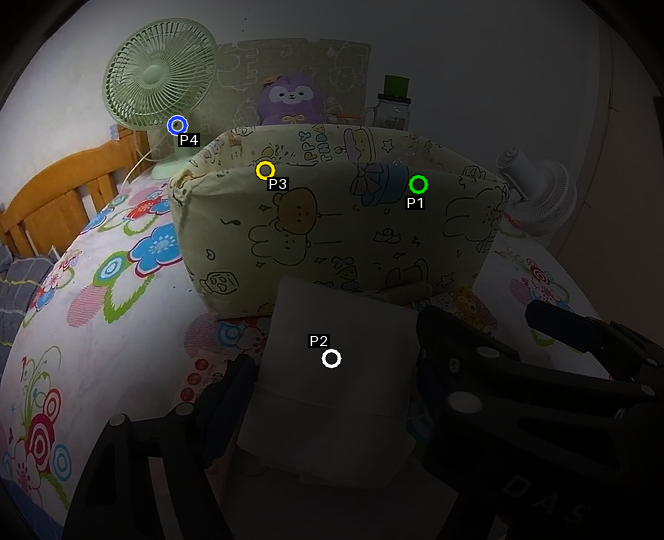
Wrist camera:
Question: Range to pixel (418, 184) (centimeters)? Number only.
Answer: 11.1

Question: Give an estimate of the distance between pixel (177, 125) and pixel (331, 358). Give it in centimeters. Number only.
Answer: 53.0

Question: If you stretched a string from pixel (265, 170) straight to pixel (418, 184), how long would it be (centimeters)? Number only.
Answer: 7.1

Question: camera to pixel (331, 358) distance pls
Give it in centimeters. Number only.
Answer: 10.8

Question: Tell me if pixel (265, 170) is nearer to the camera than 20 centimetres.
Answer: Yes

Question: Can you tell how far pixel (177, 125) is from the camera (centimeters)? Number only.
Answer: 35.5

